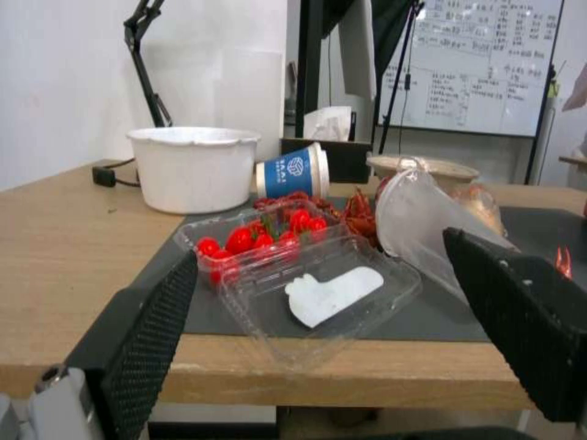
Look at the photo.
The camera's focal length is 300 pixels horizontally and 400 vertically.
Q: which one is more distant the spot at [474, 409] or the spot at [521, 132]
A: the spot at [521, 132]
Q: How far is the spot at [472, 68] from where the picture was taken, in metres?
A: 2.52 metres
Q: What's the straight distance from the spot at [521, 132] over to the spot at [474, 409], in metres?
A: 3.24 metres
Q: I want to know how far the spot at [394, 114] is from the camera. Report lengths in metres.
A: 2.56 metres
Q: Depth to the spot at [477, 128], please. Report lengths in metres.
A: 2.65 metres
Q: Estimate depth: the spot at [529, 179]. Report lengths in metres.
A: 2.88 metres
Q: Range to the spot at [494, 96], in metres?
A: 2.59 metres
